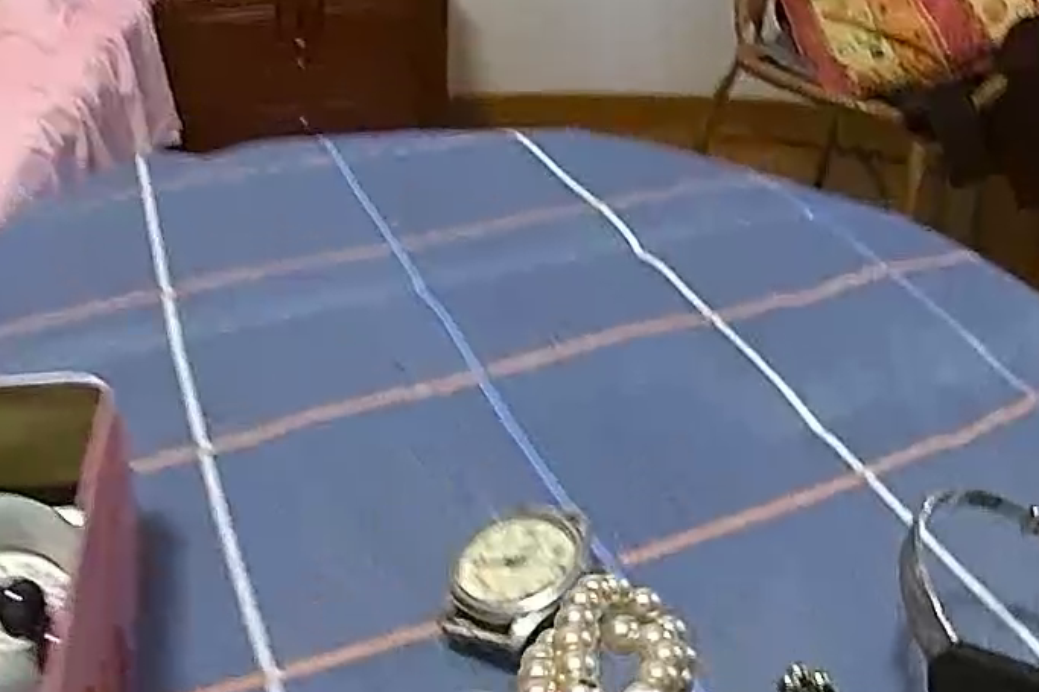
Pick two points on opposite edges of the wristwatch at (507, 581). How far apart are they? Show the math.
Real size ≈ 4.3 cm
Edge pixels: (456, 647), (562, 511)
Apparent size = √((562 − 456)² + (647 − 511)²) = 172 px
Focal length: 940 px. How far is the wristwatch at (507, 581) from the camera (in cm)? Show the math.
Distance from the camera = focal length × real size ÷ apparent size = 940 × 4.3 ÷ 172 = 23.5 cm
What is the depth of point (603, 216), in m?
0.386
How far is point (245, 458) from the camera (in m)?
0.266
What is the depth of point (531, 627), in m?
0.212
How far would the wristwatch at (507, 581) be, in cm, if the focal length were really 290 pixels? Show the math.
Distance from the camera = focal length × real size ÷ apparent size = 290 × 4.3 ÷ 172 = 7.2 cm
